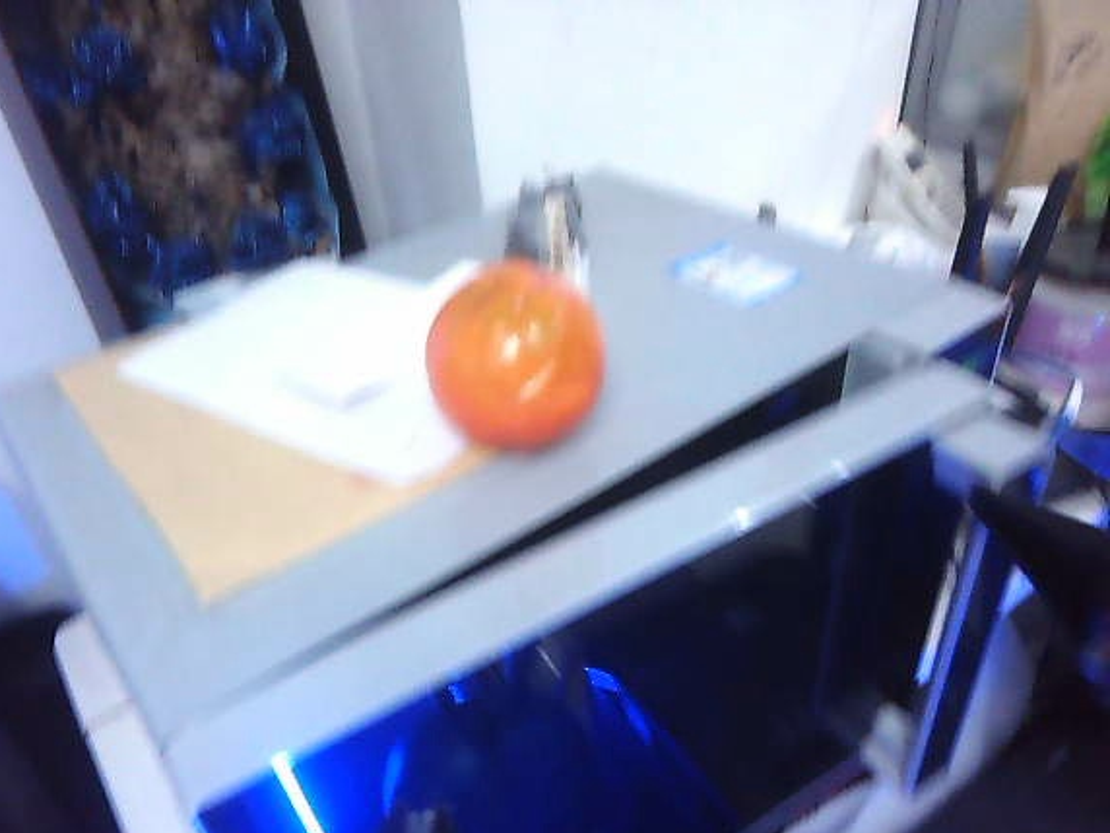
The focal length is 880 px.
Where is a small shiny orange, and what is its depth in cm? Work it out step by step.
Pixel: (517, 350)
Edges: (454, 421), (581, 293)
Size in the image = √((581 - 454)² + (421 - 293)²) = 180 px
Physical size ≈ 7.5 cm
Depth = focal length · physical size / size in the image = 880 · 7.5 / 180 = 36.7 cm
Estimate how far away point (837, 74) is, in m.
0.956
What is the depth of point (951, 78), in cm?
115.1
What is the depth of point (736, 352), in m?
0.439
